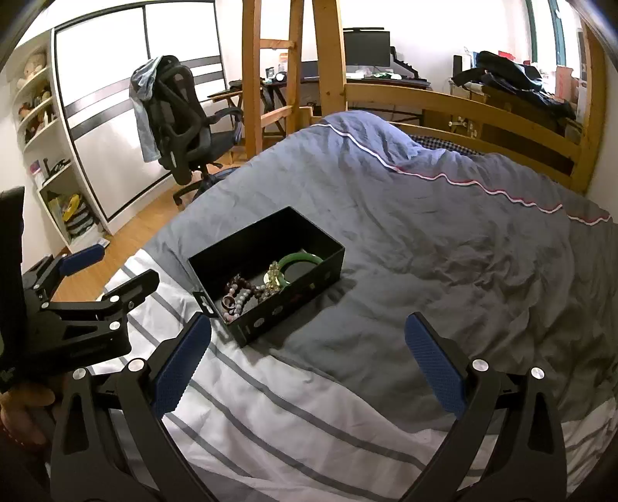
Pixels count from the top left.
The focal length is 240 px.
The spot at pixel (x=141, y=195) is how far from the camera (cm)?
167.8

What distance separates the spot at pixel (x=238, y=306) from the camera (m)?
0.305

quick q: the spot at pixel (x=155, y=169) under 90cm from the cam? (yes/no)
no

